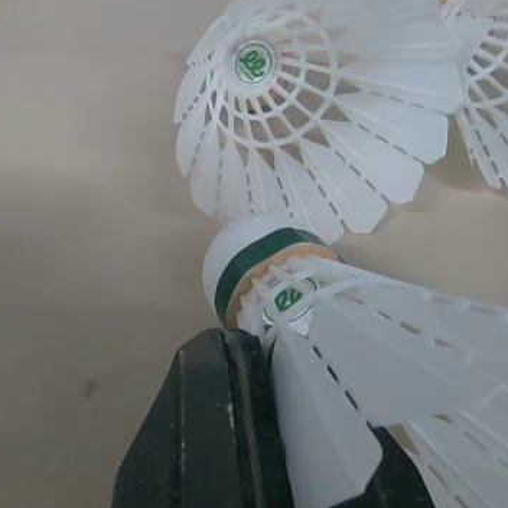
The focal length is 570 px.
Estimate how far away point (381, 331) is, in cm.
8.2
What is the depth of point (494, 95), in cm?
17.7
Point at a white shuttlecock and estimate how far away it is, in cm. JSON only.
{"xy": [316, 94], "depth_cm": 15.8}
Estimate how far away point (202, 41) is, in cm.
14.9
